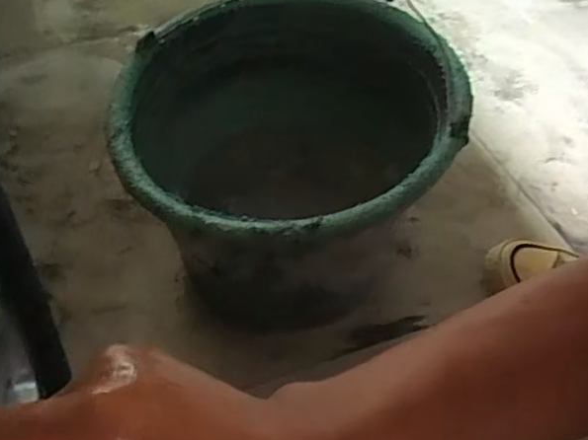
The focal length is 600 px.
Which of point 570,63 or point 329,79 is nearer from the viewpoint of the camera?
point 329,79

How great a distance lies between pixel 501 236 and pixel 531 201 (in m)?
0.07

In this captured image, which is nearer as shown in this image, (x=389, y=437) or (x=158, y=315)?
(x=389, y=437)

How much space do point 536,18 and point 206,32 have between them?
0.57m

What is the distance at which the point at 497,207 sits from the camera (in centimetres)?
68.3

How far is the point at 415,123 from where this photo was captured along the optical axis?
1.983ft

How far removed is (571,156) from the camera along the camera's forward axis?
74.0 cm

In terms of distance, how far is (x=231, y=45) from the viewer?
586 mm

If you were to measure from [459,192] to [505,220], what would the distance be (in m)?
0.06

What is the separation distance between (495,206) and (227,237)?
0.39 m

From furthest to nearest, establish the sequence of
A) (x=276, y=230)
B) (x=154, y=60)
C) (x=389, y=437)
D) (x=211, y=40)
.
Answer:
(x=211, y=40)
(x=154, y=60)
(x=276, y=230)
(x=389, y=437)

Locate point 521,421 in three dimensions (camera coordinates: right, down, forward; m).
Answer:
(0.098, 0.087, 0.267)

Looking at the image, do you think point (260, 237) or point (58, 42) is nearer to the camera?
point (260, 237)

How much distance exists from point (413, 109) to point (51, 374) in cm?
40.2

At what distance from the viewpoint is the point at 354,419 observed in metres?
0.23

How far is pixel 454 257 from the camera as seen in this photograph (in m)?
0.64

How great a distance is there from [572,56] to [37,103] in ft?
2.44

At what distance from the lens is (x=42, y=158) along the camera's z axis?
0.71 meters

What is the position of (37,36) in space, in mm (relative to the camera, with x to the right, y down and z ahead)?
(-384, -275, 874)

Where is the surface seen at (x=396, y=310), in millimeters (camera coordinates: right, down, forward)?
(99, 88, 595)

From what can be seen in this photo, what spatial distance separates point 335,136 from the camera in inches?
24.00

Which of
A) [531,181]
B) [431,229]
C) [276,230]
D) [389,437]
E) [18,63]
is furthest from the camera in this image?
[18,63]

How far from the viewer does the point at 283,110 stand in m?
0.61
